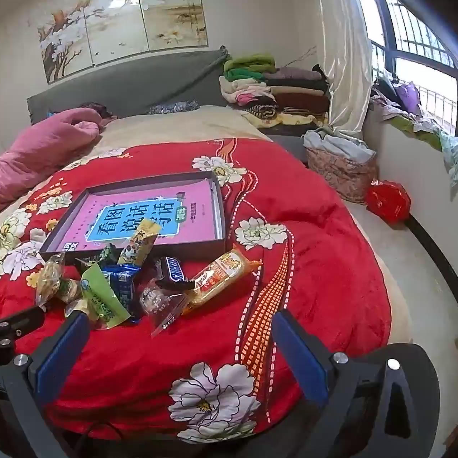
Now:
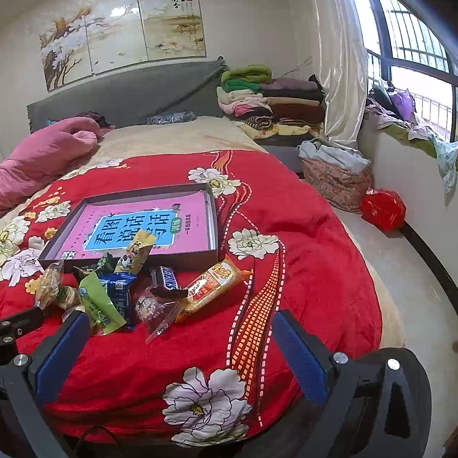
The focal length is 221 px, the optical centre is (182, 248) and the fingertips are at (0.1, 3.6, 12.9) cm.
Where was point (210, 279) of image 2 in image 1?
[218, 270]
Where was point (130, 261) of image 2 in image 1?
[134, 252]
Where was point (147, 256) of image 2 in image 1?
[152, 247]
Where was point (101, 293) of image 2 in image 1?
[104, 285]
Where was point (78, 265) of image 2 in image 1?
[80, 257]
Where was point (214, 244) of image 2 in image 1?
[221, 234]
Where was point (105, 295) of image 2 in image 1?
[108, 287]
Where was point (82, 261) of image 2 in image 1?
[85, 253]
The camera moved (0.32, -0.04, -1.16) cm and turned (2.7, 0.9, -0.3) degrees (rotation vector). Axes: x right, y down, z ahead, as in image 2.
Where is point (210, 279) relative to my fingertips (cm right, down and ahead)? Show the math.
Match in image 1: (218, 270)
Lens distortion: small
With the camera's turn undone = (218, 270) rotated by (-2.7, -0.9, 0.3) degrees = (215, 281)
Disparity in x = 215 − 210 = 5 px, too small to triangulate
Depth by eye ≈ 25.5 cm
Right of the camera = (x − centre x) × depth ÷ focal length = (210 − 182) × 25.5 ÷ 221 = 3.2 cm
Down from the camera = (y − centre y) × depth ÷ focal length = (279 − 248) × 25.5 ÷ 221 = 3.6 cm
Offset = (right, down, depth) − fingertips = (3.2, 3.6, 25.5) − (0.1, 3.6, 12.9) = (3.1, 0.0, 12.6) cm
Between the fingers? no
